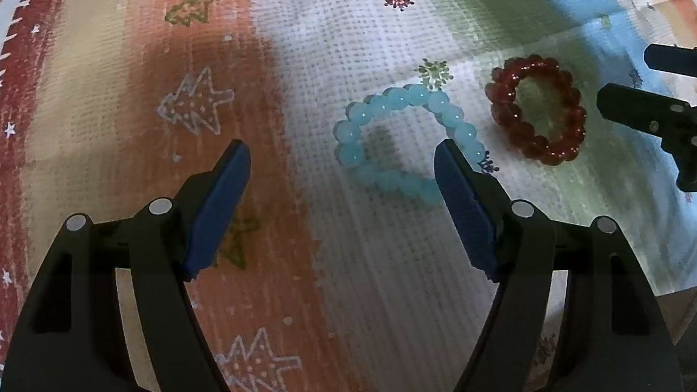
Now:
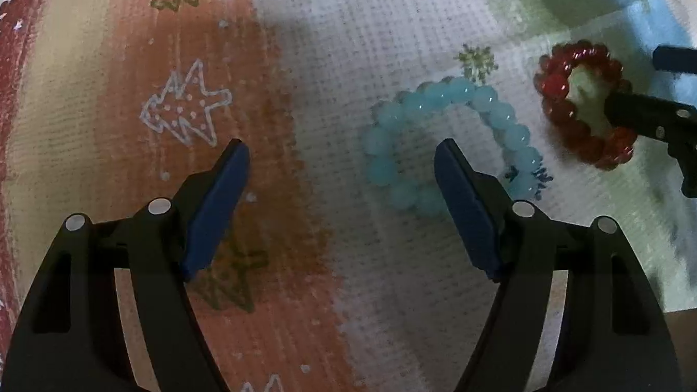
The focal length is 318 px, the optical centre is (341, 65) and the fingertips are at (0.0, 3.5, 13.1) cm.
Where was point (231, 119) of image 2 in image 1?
[234, 113]
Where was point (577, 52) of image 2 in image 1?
[526, 65]
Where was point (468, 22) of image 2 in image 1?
[429, 41]
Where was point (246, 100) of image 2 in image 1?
[246, 98]
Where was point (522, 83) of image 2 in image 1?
[474, 90]
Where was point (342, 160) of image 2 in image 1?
[321, 147]
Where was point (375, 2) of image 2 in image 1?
[351, 24]
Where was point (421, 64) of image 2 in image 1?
[387, 74]
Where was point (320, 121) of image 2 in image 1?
[304, 117]
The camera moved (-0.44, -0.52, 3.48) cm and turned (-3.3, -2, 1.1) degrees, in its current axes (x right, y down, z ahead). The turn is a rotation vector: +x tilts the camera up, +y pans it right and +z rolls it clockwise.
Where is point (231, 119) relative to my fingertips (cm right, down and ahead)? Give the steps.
Same point in image 1: (234, 113)
Lens distortion: small
Without the rotation = (234, 113) rotated by (3.3, 2, -1.1) degrees = (248, 96)
Disparity in y = 96 - 119 = -23 px
Pixels from centre = 96 - 65 = 31 px
Depth = (focal length * move down - pixels from centre * move ahead) / disparity = (318 * (-0.52) - 31 * 3.48) / (-23) = (-165.36 - 107.88) / (-23) = -273.24 / (-23) = 11.9 cm
Right of the camera ≈ -4.3 cm
Down from the camera ≈ 2.1 cm
From the fingertips = (right, down, depth) - fingertips = (-4.3, 2.1, 11.9) - (0.0, 3.5, 13.1) = (-4.3, -1.4, -1.2) cm
Between the fingers? maybe
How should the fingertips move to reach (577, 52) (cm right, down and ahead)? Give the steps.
Same point in image 1: (526, 65)
Lens distortion: too large to triangulate
Depth ≈ 13.7 cm
Right of the camera ≈ 12.8 cm
Down from the camera ≈ -0.7 cm
From the fingertips = (right, down, depth) - fingertips = (12.8, -0.7, 13.7) - (0.0, 3.5, 13.1) = (12.8, -4.2, 0.6) cm
Between the fingers? no
